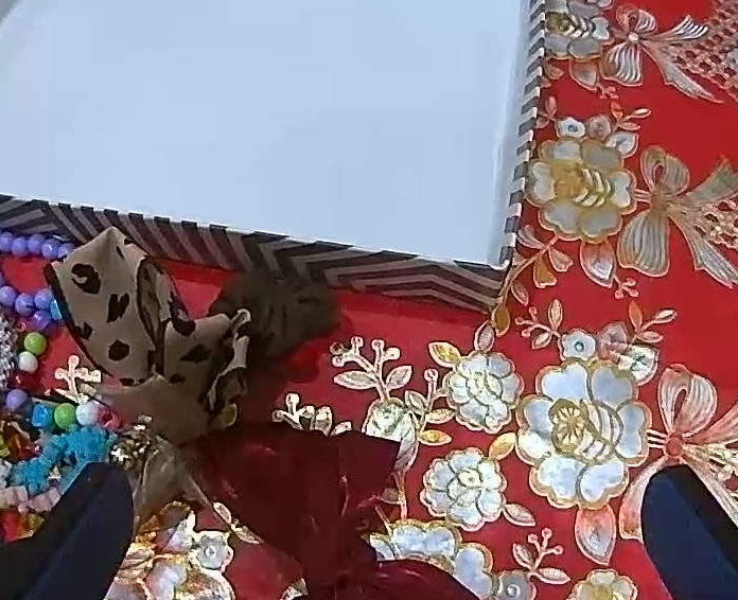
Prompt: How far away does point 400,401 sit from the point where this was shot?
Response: 23.5 cm

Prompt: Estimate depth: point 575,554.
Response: 20.6 cm

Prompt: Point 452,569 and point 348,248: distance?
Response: 11.5 cm

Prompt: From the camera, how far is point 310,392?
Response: 23.8 cm

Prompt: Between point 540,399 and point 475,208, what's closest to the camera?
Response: point 540,399

